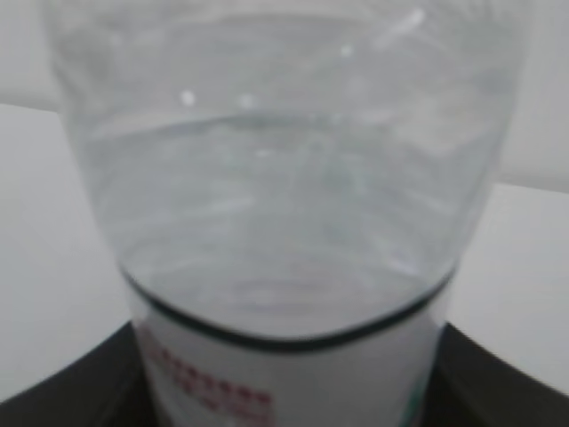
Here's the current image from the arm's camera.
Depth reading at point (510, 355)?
About 20.1 centimeters.
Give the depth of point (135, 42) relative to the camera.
About 32.3 centimeters.
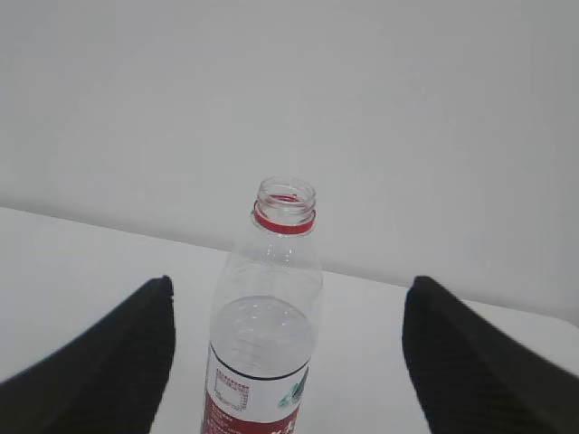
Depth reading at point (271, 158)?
About 48.9 centimeters.
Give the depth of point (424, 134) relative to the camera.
About 45.4 centimeters.
